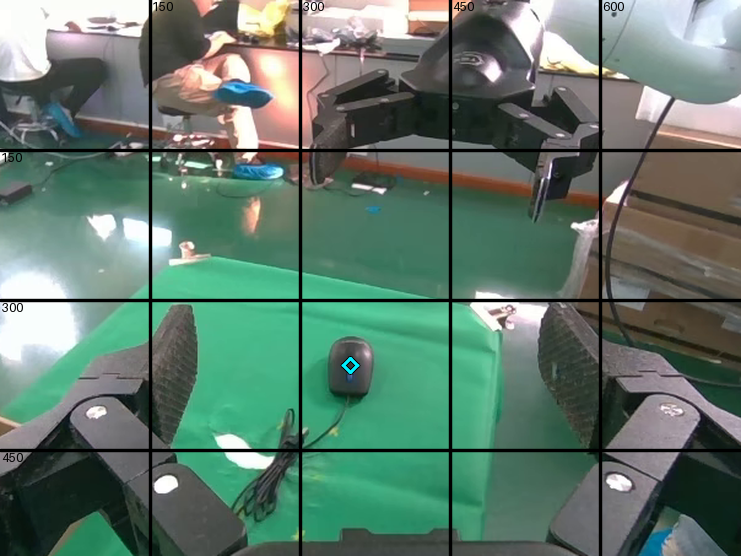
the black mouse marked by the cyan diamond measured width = 59 mm
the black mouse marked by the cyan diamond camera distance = 690 mm
